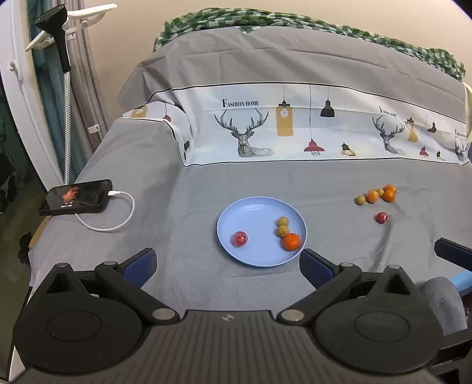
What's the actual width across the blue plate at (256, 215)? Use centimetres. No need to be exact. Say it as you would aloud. Twenty centimetres
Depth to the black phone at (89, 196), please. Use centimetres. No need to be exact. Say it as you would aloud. Thirty-four centimetres
